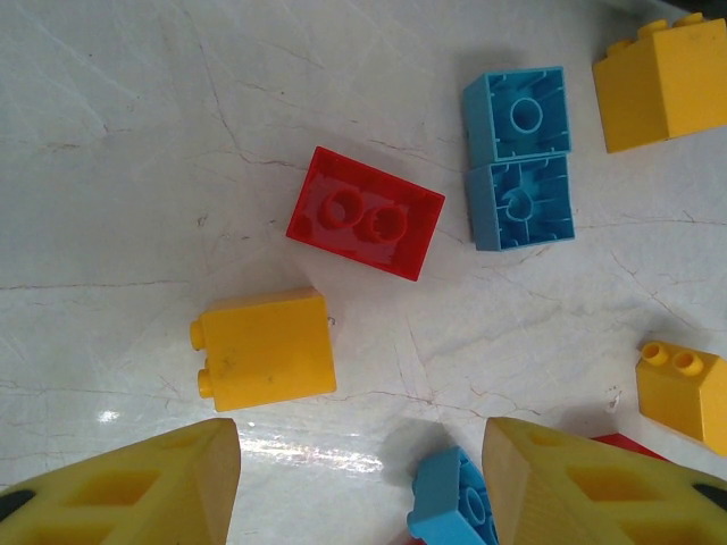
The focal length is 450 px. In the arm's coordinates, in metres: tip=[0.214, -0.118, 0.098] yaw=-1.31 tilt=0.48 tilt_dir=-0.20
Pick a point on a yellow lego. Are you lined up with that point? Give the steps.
Yellow lego: pixel (267, 349)
Going straight down, the gripper lands at: (322, 380)
Gap right in the image ~ -0.018 m
Gap up in the image ~ 0.011 m
Image right, in the arm's axes = (cos(yaw), sin(yaw)) = (cos(-1.31), sin(-1.31)) = (0.258, -0.966)
Image up, in the arm's axes = (-sin(yaw), cos(yaw)) = (0.966, 0.258)
Move = gap right * image right + gap up * image up = -0.018 * (0.258, -0.966) + 0.011 * (0.966, 0.258) = (0.006, 0.020) m
Goal = tip + move = (0.214, -0.118) + (0.006, 0.020) = (0.220, -0.098) m
Length of the move = sqrt(0.006**2 + 0.020**2) = 0.021 m
Lined up (within 0.02 m)? 0.021 >= 0.02, so no
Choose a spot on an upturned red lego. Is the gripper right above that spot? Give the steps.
Upturned red lego: pixel (364, 214)
Going straight down, the gripper lands at: (322, 380)
Gap right in the image ~ 0.017 m
Gap up in the image ~ 0.055 m
Image right, in the arm's axes = (cos(yaw), sin(yaw)) = (cos(-1.31), sin(-1.31)) = (0.258, -0.966)
Image up, in the arm's axes = (-sin(yaw), cos(yaw)) = (0.966, 0.258)
Move = gap right * image right + gap up * image up = 0.017 * (0.258, -0.966) + 0.055 * (0.966, 0.258) = (0.058, -0.002) m
Goal = tip + move = (0.214, -0.118) + (0.058, -0.002) = (0.272, -0.120) m
Length of the move = sqrt(0.058**2 + (-0.002)**2) = 0.058 m
Lined up (within 0.02 m)? 0.058 >= 0.02, so no
